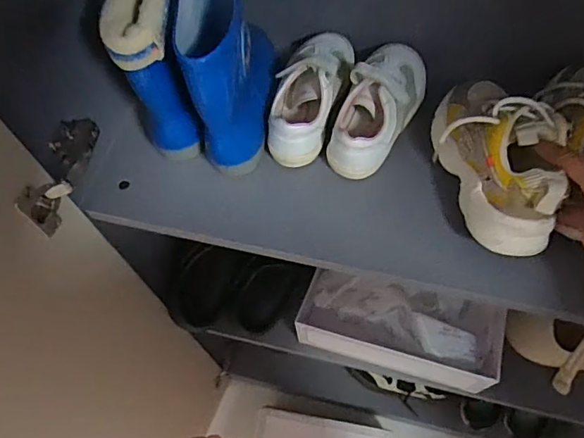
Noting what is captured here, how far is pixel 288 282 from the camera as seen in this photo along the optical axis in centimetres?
83.7

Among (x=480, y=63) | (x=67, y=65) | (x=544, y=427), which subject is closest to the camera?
(x=67, y=65)

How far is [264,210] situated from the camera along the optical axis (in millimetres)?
547

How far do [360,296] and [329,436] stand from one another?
490mm

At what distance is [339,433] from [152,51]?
3.122 feet

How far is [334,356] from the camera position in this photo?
84.8cm

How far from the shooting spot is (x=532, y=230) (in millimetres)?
415

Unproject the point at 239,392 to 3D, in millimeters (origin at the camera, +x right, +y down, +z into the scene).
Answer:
(-126, 419, 1231)

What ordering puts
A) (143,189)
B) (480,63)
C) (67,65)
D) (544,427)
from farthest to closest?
(544,427)
(480,63)
(143,189)
(67,65)

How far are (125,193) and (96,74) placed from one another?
0.119 meters

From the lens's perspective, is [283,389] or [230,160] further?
[283,389]

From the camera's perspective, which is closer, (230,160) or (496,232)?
(496,232)

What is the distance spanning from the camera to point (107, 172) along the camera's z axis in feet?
1.703

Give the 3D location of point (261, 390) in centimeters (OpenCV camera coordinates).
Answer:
(-7.5, 41.6, 123.6)

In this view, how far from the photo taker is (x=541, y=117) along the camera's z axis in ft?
1.419

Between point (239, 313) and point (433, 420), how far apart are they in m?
0.640

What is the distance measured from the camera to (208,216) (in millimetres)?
547

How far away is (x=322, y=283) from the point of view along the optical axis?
0.777m

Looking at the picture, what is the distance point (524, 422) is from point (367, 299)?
0.601 metres

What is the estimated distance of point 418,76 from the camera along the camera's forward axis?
0.534 metres

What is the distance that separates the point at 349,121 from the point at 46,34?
0.288 metres

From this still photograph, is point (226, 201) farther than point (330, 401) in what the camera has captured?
No

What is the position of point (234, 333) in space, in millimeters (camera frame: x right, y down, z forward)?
(-92, 185, 823)
